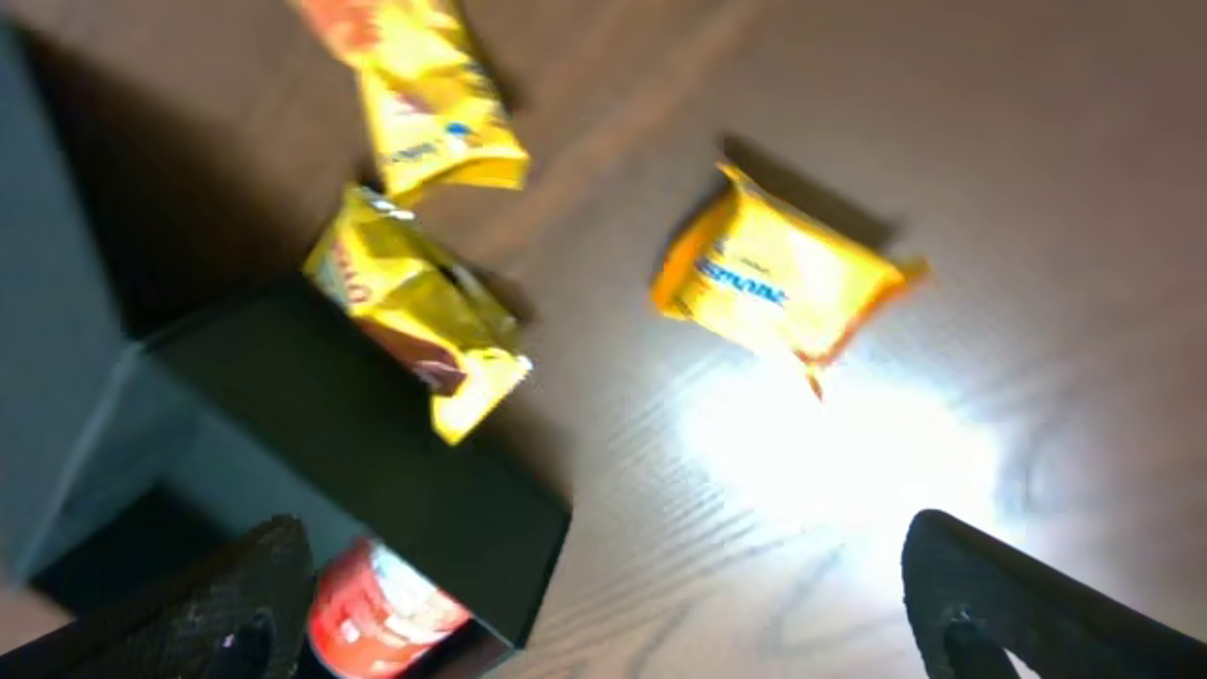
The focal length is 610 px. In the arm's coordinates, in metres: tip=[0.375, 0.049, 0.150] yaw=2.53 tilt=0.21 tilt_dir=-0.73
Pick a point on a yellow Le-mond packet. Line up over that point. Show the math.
Yellow Le-mond packet: at (404, 289)
Where the gripper would land: (682, 283)
Gap right in the image ≈ -0.111 m
Gap up in the image ≈ -0.009 m
Image right, in the arm's axes = (cos(yaw), sin(yaw)) = (cos(2.53), sin(2.53)) = (-0.819, 0.574)
Image up, in the arm's axes = (-sin(yaw), cos(yaw)) = (-0.574, -0.819)
Move = gap right × image right + gap up × image up = -0.111 × (-0.819, 0.574) + (-0.009) × (-0.574, -0.819) = (0.096, -0.056) m
Target = tip + move = (0.375, 0.049) + (0.096, -0.056) = (0.471, -0.007) m
Distance to move = √(0.096² + (-0.056)²) = 0.111 m
Lined up before moving (within 0.02 m)? 0.111 ≥ 0.02, so no
